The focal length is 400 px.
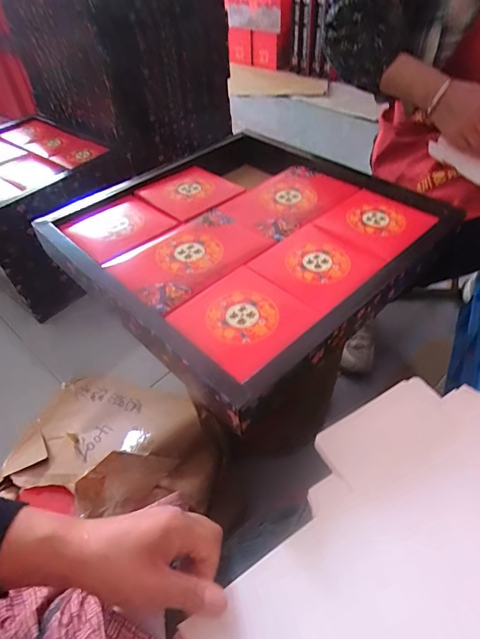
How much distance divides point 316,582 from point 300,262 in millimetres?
335

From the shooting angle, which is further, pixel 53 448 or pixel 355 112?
pixel 355 112

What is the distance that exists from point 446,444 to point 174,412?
44.4 cm

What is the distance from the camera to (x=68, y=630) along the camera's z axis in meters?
0.307

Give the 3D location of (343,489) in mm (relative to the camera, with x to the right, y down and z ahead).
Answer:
(87, 142, 331)

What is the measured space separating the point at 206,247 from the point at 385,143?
23.07 inches

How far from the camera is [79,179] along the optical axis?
1.035 m

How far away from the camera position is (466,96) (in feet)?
2.168

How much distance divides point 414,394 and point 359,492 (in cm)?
12.1

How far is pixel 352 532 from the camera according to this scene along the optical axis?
311mm

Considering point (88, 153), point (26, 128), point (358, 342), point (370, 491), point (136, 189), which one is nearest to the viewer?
point (370, 491)

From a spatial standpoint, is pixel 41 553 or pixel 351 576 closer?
pixel 41 553

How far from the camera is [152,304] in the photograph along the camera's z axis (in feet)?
1.481

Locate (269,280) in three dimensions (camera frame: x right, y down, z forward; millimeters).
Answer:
(35, -47, 474)

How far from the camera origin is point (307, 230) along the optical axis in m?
0.547

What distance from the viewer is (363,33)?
0.708 metres

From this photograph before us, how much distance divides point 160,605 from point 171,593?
0.037 ft

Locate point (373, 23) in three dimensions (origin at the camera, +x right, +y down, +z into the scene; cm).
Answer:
(23.8, -52.5, 70.2)

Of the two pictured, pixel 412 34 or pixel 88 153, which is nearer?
pixel 412 34

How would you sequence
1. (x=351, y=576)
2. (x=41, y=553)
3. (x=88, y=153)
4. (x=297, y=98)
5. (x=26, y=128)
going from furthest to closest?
(x=297, y=98)
(x=26, y=128)
(x=88, y=153)
(x=351, y=576)
(x=41, y=553)

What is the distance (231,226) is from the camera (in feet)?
1.860

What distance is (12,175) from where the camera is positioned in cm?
120.7

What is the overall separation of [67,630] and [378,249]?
1.624 feet
